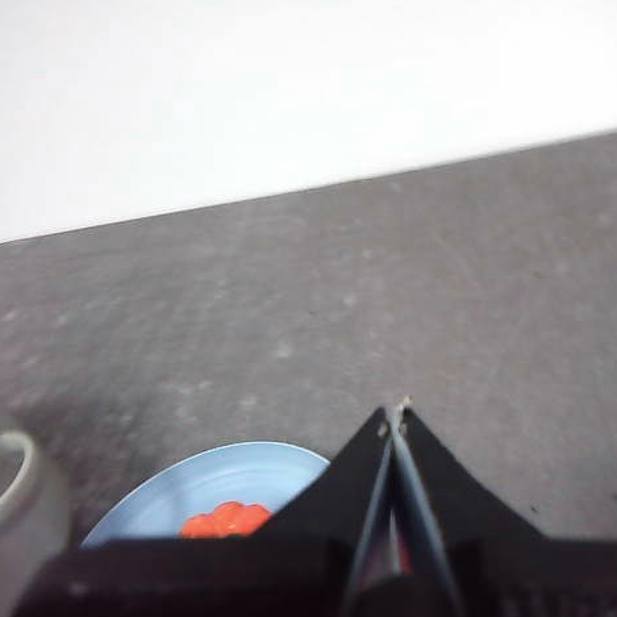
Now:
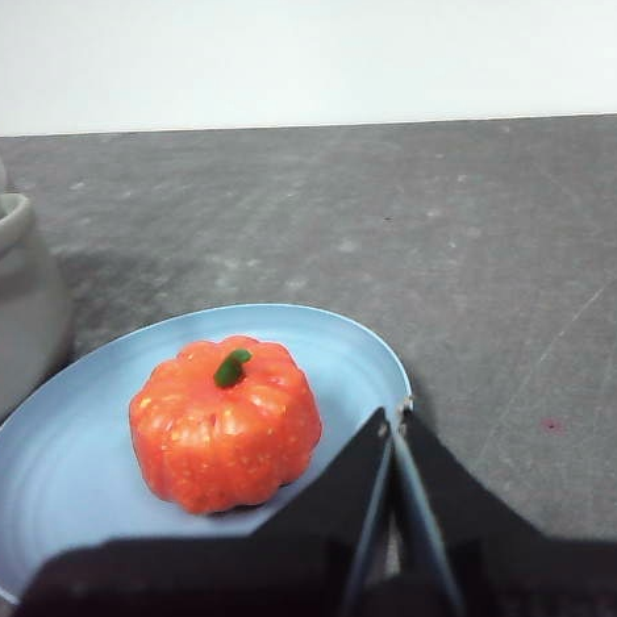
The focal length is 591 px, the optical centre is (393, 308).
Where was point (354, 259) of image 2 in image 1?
[292, 365]
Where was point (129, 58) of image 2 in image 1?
[24, 170]
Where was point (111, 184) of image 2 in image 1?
[42, 310]
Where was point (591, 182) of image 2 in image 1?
[475, 244]
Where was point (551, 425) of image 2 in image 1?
hidden
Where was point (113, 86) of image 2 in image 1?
[13, 197]
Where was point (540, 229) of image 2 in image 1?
[440, 306]
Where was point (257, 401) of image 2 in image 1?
hidden
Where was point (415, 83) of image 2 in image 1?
[306, 154]
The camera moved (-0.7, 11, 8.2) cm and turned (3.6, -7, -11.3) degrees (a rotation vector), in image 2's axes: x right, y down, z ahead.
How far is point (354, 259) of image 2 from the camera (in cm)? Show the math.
Same point in image 1: (292, 365)
Lens distortion: small
With the camera's turn undone = (292, 365) rotated by (-3.6, 7, 11.3) degrees = (352, 388)
Shift in y = 388 - 259 = 129 px
Pixels from centre = 388 - 308 = 80 px
Depth = (focal length × move down - pixels from centre × move ahead) / shift = (591 × 11 - 80 × 8.2) / 129 = (6501 - 656) / 129 = 5845 / 129 = 45.3 cm
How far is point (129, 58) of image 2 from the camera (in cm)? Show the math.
Same point in image 1: (24, 170)
Lens distortion: small
With the camera's turn undone = (24, 170) rotated by (-3.6, 7, 11.3) degrees = (149, 158)
Shift in y = 158 - 58 = 100 px
Pixels from centre = 158 - 308 = -150 px
Depth = (focal length × move down - pixels from centre × move ahead) / shift = (591 × 11 - (-150) × 8.2) / 100 = (6501 - (-1230)) / 100 = 7731 / 100 = 77.3 cm
